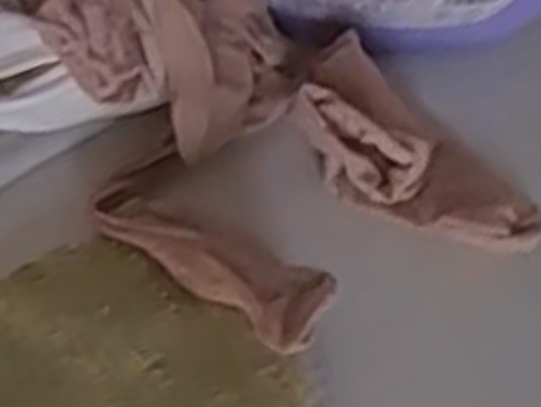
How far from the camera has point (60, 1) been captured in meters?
0.411

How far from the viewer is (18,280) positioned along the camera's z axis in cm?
45.7

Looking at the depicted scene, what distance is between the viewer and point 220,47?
1.614ft

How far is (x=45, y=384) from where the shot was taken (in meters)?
0.431

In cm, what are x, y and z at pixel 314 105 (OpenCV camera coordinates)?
(1.6, -3.7, 47.2)

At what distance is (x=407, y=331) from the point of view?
1.713 feet

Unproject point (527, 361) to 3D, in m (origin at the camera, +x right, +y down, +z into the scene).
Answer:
(0.103, 0.063, 0.519)

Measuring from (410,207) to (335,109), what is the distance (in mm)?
47

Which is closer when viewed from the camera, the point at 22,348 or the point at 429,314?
the point at 22,348

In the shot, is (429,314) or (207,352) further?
(429,314)

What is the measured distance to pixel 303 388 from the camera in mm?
424

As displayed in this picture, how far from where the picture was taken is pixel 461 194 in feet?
1.593

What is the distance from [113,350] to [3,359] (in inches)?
1.67

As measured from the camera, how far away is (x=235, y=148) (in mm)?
505

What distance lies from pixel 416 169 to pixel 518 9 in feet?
0.298

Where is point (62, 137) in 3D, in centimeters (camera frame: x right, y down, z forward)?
(-8.2, -2.6, 49.7)

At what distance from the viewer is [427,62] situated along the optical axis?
52.7 centimetres

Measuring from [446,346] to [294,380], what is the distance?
0.118 metres

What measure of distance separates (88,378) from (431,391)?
6.23 inches

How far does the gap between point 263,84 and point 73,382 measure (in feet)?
0.482
